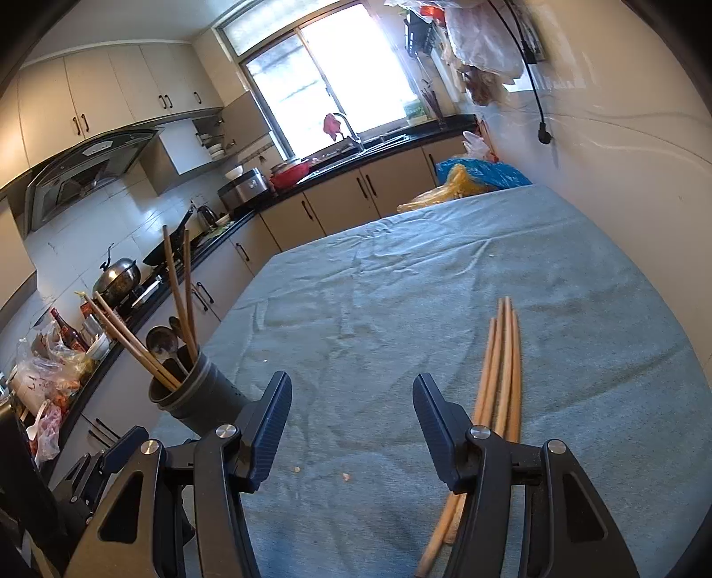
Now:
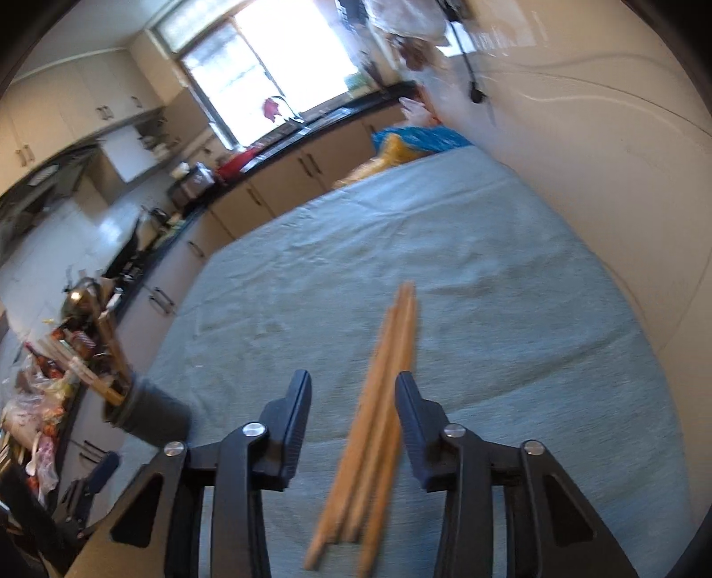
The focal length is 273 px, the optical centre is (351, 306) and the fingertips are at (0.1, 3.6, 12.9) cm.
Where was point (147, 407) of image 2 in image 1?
[210, 394]
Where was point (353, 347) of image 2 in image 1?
[459, 352]
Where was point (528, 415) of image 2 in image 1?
[619, 410]
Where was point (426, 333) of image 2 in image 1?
[528, 342]
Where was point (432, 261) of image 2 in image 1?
[523, 281]
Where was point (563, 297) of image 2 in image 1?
[634, 319]
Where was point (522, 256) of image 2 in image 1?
[601, 284]
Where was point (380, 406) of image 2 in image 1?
[496, 406]
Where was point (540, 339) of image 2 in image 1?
[621, 351]
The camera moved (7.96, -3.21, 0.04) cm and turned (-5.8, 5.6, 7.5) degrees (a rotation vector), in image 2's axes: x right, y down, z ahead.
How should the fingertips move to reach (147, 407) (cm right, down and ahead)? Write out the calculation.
Same point in image 1: (210, 394)
Lens distortion: too large to triangulate
Depth: about 22.8 cm
Right of the camera: about -22.9 cm
Down from the camera: about 11.3 cm
Offset = (right, down, depth) - fingertips = (-22.9, 11.3, 22.8) - (0.1, 3.6, 12.9) = (-23.0, 7.7, 9.9) cm
Between the fingers? no
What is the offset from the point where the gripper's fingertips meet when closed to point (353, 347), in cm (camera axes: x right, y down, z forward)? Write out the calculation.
Same point in image 1: (459, 352)
Lens distortion: too large to triangulate
Depth: about 25.4 cm
Right of the camera = (x - centre x) * depth / focal length = (353 - 351) * 25.4 / 273 = 0.2 cm
Down from the camera = (y - centre y) * depth / focal length = (347 - 306) * 25.4 / 273 = 3.8 cm
Offset = (right, down, depth) - fingertips = (0.2, 3.8, 25.4) - (0.1, 3.6, 12.9) = (0.1, 0.2, 12.5) cm
Between the fingers? no
